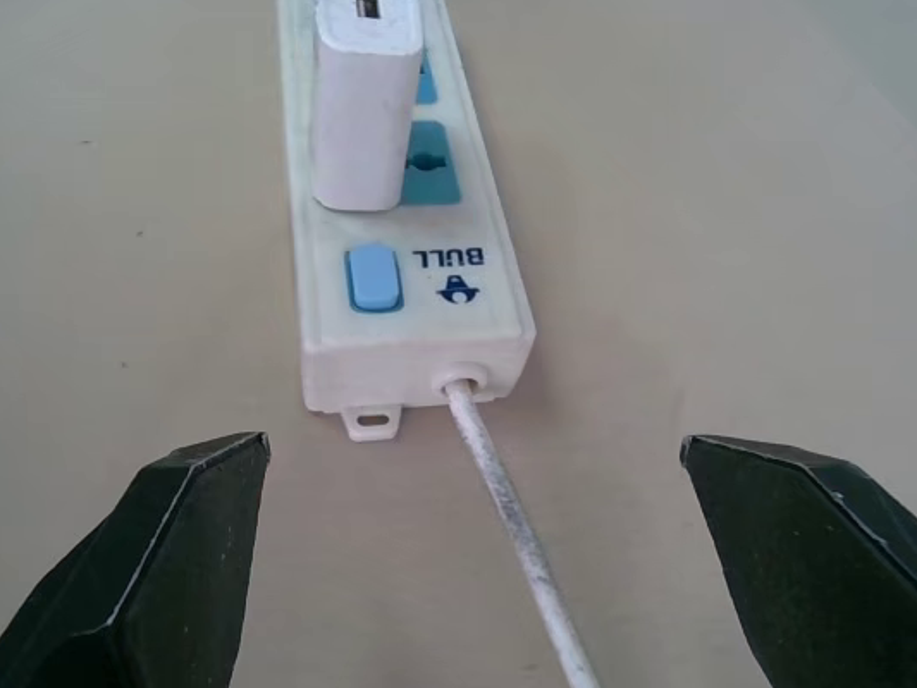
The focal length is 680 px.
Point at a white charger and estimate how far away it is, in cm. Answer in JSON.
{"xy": [360, 102], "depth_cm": 14.7}
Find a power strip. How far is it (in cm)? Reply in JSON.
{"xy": [417, 320], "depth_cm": 16.1}
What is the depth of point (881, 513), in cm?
6.8
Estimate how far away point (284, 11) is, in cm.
21.9
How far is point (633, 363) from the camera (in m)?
0.205
